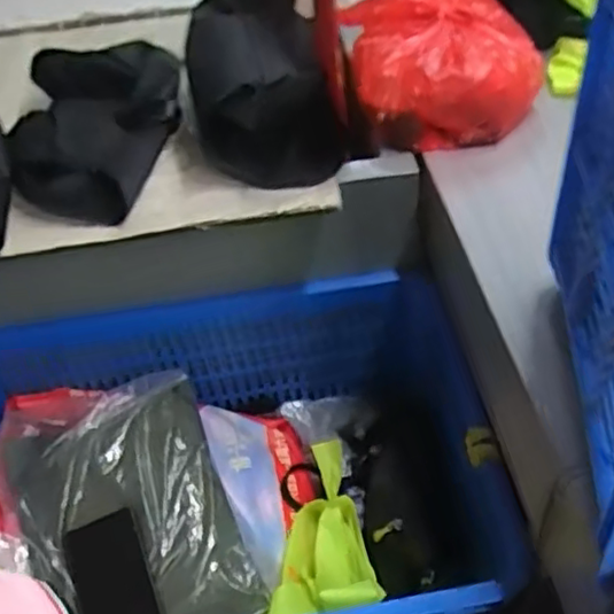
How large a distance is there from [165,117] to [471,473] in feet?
1.62

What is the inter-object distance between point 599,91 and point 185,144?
0.46 meters

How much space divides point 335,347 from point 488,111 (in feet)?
1.10

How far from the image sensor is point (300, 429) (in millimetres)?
963

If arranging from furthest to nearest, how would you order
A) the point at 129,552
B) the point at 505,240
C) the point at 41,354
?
1. the point at 41,354
2. the point at 129,552
3. the point at 505,240

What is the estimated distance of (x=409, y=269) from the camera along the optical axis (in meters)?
0.85

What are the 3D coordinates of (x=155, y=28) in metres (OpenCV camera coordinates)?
(-0.193, -0.357, 1.003)

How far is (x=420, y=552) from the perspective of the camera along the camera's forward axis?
0.77 m

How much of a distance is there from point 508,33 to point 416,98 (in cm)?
14.1

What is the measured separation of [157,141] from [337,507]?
1.482 feet

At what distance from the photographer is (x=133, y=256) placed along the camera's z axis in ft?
2.51

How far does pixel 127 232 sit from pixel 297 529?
379mm

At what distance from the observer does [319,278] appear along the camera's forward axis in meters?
0.86

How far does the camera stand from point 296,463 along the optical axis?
917 mm

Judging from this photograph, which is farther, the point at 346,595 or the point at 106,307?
the point at 106,307

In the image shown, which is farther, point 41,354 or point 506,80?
point 41,354

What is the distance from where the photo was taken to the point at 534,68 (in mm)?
785

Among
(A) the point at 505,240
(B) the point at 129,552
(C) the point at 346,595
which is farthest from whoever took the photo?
(B) the point at 129,552

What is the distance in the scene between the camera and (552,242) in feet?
2.06

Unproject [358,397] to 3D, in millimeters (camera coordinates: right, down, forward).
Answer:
(71, 125, 997)

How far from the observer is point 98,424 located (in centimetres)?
84.1

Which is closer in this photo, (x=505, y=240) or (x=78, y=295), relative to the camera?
(x=505, y=240)

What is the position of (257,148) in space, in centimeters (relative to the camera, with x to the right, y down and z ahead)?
(-5.0, -16.4, 79.2)
